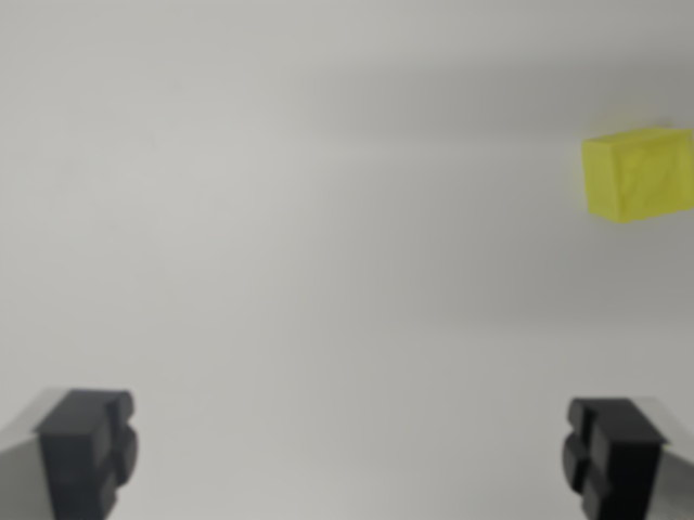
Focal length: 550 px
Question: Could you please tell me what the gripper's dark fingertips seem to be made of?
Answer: Black plastic or rubber, it seems

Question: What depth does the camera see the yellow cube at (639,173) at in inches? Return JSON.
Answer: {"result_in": 14.5}

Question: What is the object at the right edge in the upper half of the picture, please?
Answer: A yellow block

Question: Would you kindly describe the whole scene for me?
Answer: The photo looks onto a plain, pale grey surface with soft shadows across it. A yellow block sits near the right edge, in the upper half of the picture. Two dark gripper fingers reach in from the lower left and lower right corners.

